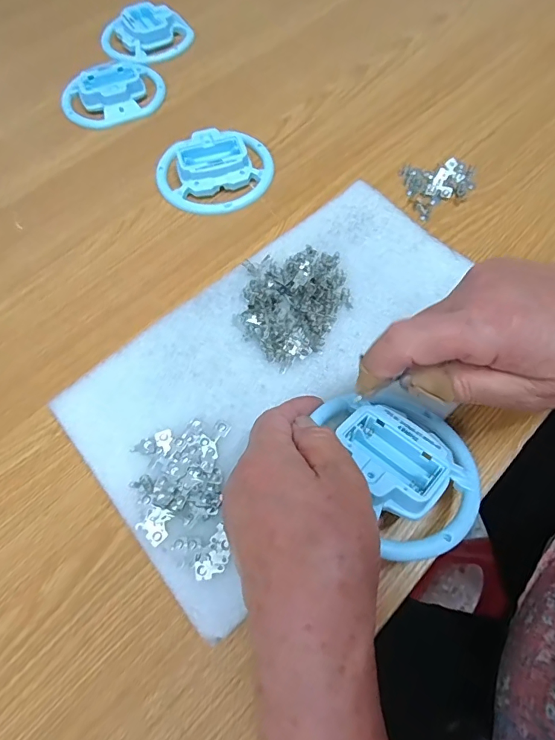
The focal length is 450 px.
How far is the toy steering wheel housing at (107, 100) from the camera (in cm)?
46.0
